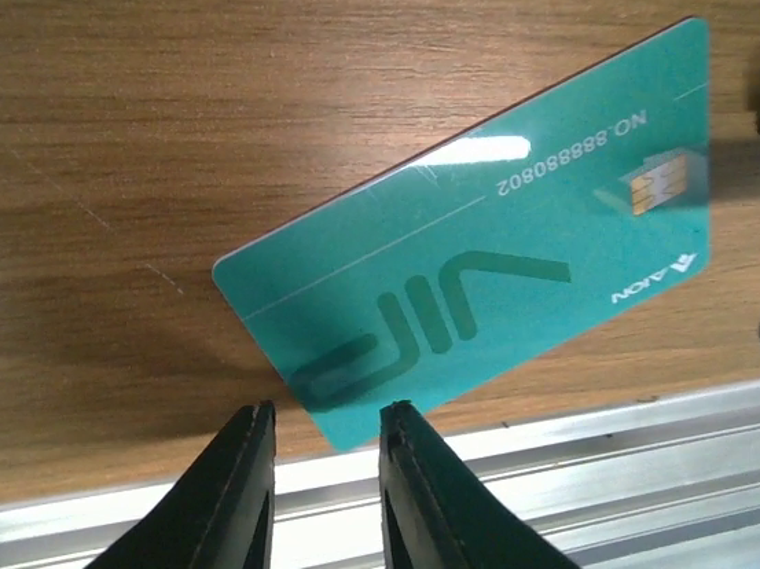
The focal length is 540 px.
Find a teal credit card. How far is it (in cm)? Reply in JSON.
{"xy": [561, 212], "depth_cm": 9.4}
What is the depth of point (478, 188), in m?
0.09
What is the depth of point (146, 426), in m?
0.10
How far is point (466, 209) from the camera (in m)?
0.09
